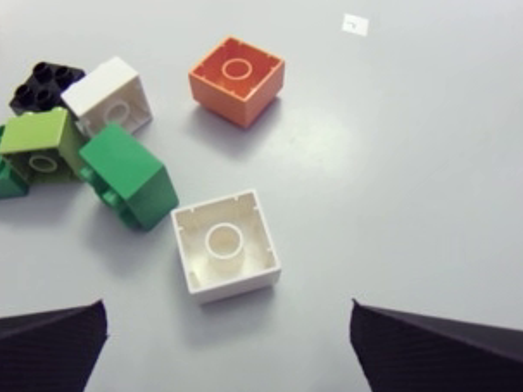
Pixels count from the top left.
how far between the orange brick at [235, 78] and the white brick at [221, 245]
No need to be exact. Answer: 7 cm
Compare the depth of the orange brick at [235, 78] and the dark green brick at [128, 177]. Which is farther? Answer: The orange brick
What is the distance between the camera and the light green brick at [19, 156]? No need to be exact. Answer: 16 cm
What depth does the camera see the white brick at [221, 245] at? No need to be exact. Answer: 14 cm
